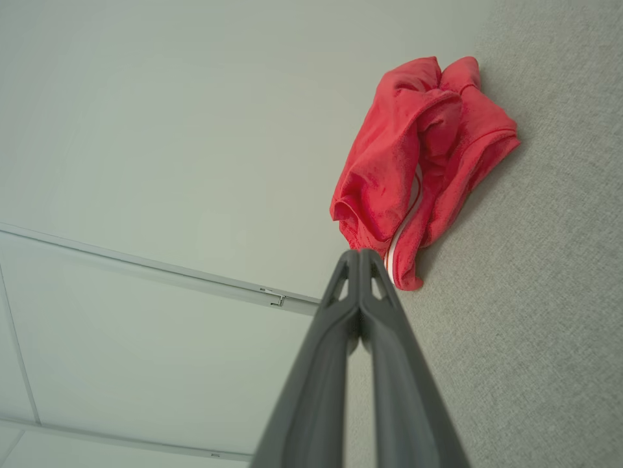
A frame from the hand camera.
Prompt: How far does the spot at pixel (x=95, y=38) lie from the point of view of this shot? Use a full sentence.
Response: The image puts the spot at pixel (x=95, y=38) at a depth of 22.6in.

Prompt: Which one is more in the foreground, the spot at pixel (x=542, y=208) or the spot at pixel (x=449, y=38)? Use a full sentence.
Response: Of the spot at pixel (x=542, y=208) and the spot at pixel (x=449, y=38), the lower depth value goes to the spot at pixel (x=542, y=208).

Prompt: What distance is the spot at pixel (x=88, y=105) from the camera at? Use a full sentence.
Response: From the viewpoint of this photo, the spot at pixel (x=88, y=105) is 25.0in away.

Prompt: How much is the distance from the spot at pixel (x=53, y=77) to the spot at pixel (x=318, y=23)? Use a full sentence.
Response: The real-world distance between the spot at pixel (x=53, y=77) and the spot at pixel (x=318, y=23) is approximately 19.2in.

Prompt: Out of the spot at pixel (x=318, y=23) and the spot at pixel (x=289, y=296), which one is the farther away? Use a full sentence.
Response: From the camera's viewpoint, the farther of the spot at pixel (x=318, y=23) and the spot at pixel (x=289, y=296) is the spot at pixel (x=289, y=296).

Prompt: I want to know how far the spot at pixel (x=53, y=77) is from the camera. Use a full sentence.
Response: From the viewpoint of this photo, the spot at pixel (x=53, y=77) is 24.0in away.

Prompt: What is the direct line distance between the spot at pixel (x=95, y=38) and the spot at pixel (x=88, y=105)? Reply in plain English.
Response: Straight-line distance, the spot at pixel (x=95, y=38) to the spot at pixel (x=88, y=105): 4.8in.

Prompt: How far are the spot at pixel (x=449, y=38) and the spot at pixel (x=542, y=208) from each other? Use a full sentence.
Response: The distance of the spot at pixel (x=449, y=38) from the spot at pixel (x=542, y=208) is about 20.3in.

